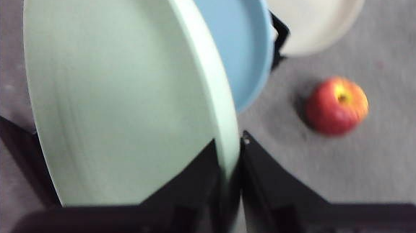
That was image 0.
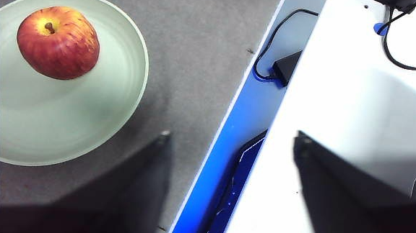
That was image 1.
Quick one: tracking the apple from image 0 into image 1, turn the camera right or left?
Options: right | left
left
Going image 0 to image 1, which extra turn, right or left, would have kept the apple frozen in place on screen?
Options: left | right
left
